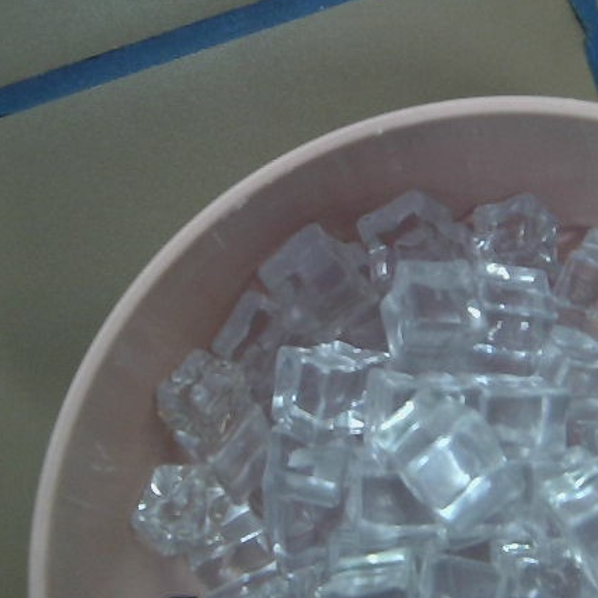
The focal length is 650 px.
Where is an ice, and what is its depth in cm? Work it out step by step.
Location: (432, 315)
Edges: (430, 262), (437, 368)
Apparent size = sqrt((437 - 430)**2 + (368 - 262)**2) = 106 px
Physical size ~ 2.9 cm
Depth = focal length * physical size / apparent size = 650 * 2.9 / 106 = 17.8 cm
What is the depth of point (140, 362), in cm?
15.2
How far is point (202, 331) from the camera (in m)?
0.179
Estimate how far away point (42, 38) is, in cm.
22.7
